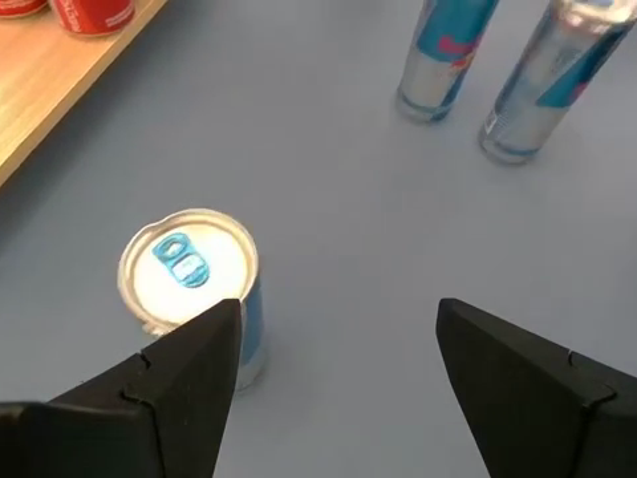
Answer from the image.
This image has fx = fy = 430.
I need to move sideways to line up with the upright blue can at pixel column 190, row 271, and the move is 4.9 centimetres to the left.
The fingertips would come level with the upright blue can at pixel column 190, row 271 after a forward move of 4.4 centimetres.
